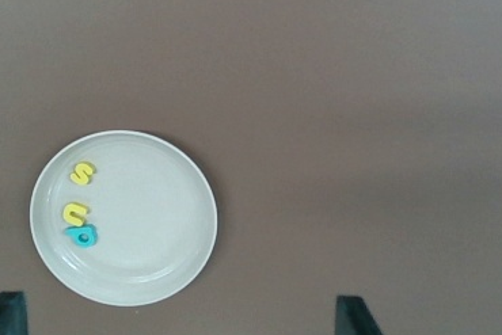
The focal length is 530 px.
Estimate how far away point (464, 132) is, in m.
0.562
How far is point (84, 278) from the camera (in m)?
0.582
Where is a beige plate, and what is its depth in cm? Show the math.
Position in the image: (151, 243)
Opposite edges: (30, 218), (217, 218)
Span in the image = 217 - 30 = 187 px
Real span ≈ 19.9 cm
Depth = focal length · real span / span in the image = 530 · 19.9 / 187 = 56.4 cm
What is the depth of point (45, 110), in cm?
55.6
